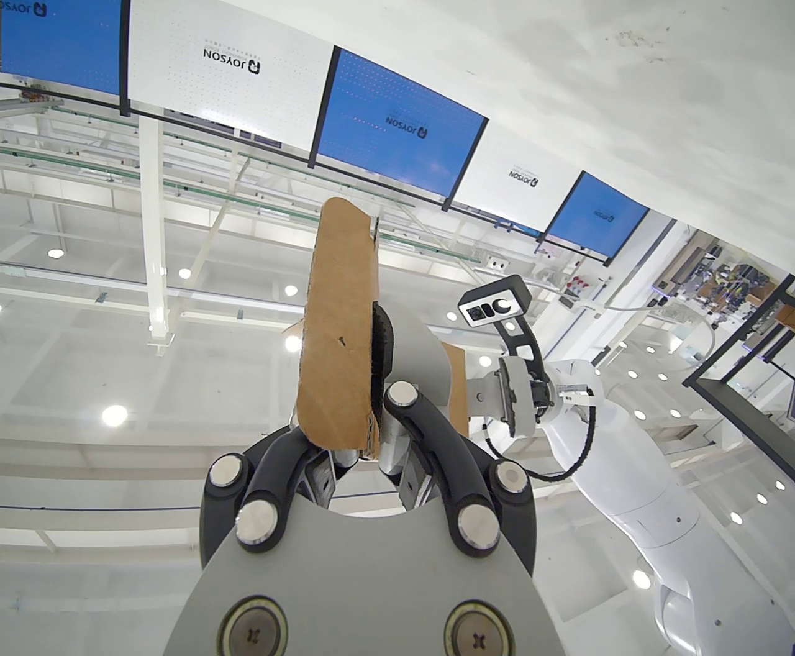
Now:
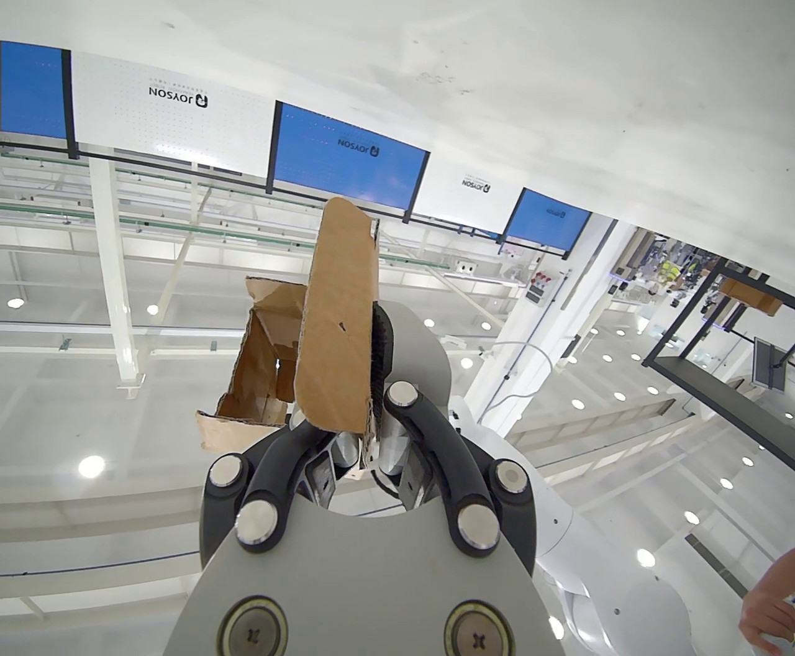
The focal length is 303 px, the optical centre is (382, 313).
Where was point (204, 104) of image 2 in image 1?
[256, 70]
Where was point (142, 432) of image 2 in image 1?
[166, 388]
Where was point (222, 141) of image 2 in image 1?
[269, 110]
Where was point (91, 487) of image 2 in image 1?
[113, 435]
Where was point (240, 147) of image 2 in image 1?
[284, 117]
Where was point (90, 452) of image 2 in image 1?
[115, 402]
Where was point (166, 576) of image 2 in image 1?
[174, 527]
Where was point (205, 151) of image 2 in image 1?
[249, 119]
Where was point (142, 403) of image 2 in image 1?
[168, 361]
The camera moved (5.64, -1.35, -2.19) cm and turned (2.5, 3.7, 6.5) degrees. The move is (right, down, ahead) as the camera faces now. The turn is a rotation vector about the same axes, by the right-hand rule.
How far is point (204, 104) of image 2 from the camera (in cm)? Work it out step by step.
In image 1: (256, 70)
Lens distortion: too large to triangulate
Depth: about 189.1 cm
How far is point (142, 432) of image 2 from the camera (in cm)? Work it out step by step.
In image 1: (166, 388)
Lens distortion: small
Corrected for the turn = (166, 388) rotated by (-2.5, -3.7, -6.5) degrees = (143, 433)
Shift in x = 143 - 142 = 1 px, too small to triangulate
Depth: about 316.2 cm
